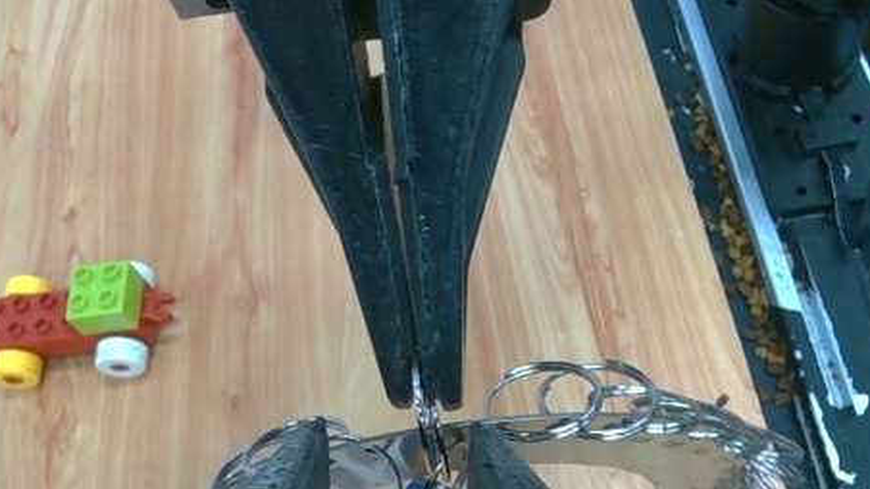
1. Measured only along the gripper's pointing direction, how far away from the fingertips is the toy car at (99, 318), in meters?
0.202
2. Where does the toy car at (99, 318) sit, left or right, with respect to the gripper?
left
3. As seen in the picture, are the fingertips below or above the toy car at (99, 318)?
below
